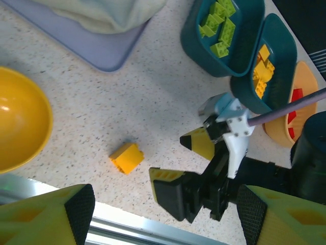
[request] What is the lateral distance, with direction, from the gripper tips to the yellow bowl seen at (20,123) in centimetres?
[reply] Roughly 18.2 cm to the left for the yellow bowl seen at (20,123).
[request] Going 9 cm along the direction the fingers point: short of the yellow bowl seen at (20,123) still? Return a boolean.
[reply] True
